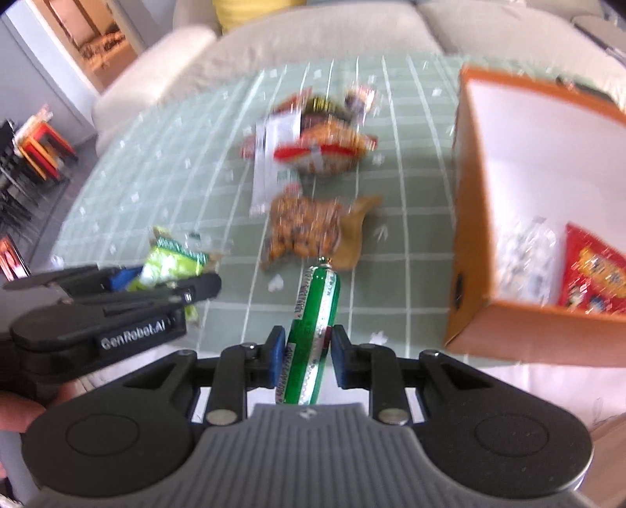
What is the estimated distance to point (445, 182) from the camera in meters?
0.28

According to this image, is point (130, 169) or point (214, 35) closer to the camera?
point (130, 169)

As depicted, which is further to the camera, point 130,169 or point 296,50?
point 296,50

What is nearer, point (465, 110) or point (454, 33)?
point (465, 110)

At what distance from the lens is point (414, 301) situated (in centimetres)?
23.3

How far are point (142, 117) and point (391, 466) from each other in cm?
83.2

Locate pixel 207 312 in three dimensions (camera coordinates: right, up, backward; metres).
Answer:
(-0.102, -0.049, -0.281)

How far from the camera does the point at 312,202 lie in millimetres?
281

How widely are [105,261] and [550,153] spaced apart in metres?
0.61

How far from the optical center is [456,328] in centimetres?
17.1

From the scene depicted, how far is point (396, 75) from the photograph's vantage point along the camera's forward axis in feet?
1.29

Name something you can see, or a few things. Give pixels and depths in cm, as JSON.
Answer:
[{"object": "green sausage stick", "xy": [313, 332], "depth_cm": 13.2}]

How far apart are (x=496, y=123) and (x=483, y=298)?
219 mm

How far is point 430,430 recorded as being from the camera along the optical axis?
0.05m

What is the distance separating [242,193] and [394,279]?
0.688ft

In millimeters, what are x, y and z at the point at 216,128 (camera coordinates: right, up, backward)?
(-158, 229, -443)

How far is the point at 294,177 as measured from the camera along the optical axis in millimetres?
314

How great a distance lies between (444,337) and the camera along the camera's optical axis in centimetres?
21.1
